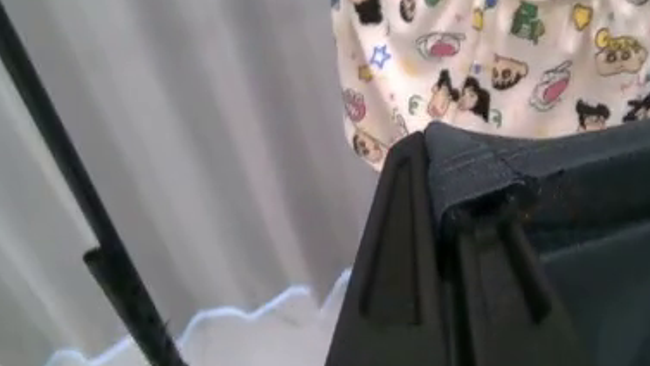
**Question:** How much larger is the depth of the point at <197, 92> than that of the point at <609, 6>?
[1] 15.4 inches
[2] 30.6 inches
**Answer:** 2

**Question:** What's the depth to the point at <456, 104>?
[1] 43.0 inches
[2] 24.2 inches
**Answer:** 2

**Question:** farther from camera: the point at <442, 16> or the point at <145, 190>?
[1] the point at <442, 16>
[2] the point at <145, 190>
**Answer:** 2

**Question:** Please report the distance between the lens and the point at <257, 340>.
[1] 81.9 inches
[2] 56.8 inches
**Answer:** 2

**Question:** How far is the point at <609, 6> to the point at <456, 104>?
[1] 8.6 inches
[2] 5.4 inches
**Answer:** 1

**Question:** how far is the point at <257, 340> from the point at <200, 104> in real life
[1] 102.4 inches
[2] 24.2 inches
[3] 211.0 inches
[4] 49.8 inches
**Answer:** 2

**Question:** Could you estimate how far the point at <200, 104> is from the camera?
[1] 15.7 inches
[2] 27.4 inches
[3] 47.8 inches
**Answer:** 3

